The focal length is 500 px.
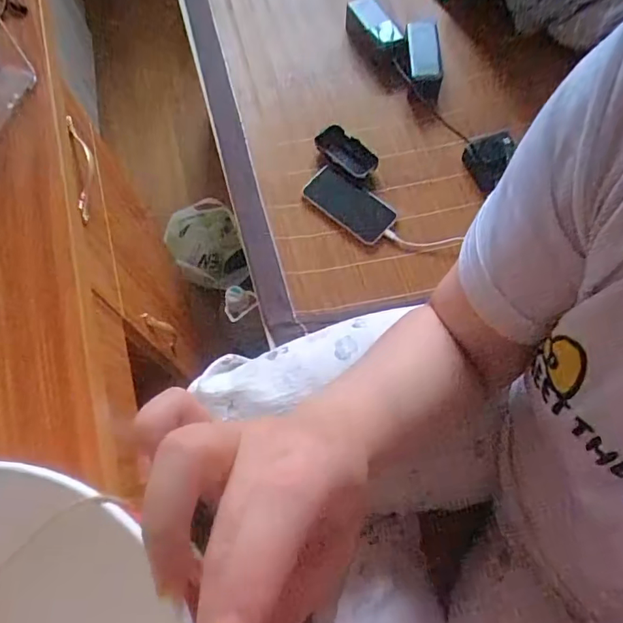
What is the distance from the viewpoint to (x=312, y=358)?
488 millimetres

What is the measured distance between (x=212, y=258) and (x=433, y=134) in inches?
19.67

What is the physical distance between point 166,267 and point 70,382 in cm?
66.3

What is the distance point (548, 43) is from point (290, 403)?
0.78 meters

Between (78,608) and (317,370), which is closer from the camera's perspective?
(78,608)

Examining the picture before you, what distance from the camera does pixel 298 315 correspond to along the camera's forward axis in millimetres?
694

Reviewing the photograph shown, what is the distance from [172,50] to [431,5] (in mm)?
439

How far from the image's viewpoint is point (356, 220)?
80.8 centimetres

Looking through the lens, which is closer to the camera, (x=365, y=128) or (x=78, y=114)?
(x=78, y=114)

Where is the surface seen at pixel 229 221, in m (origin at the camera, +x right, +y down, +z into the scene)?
(-0.172, -0.189, 1.047)

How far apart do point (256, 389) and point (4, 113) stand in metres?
0.32

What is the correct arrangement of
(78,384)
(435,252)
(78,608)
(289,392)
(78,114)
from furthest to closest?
1. (435,252)
2. (78,114)
3. (289,392)
4. (78,384)
5. (78,608)

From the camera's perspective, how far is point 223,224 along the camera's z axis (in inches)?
41.06

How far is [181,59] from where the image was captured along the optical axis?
81.5cm

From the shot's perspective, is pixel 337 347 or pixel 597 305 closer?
pixel 597 305

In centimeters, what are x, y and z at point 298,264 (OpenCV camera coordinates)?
(-1.9, -6.8, 71.6)

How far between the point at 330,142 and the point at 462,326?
0.50 meters

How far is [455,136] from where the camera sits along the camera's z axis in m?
0.81

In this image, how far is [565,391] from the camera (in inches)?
12.34

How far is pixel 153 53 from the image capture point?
797 millimetres

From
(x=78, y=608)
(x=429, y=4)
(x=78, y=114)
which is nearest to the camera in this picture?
(x=78, y=608)

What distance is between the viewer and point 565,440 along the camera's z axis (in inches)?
13.15

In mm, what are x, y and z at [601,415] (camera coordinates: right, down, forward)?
(171, 61, 294)
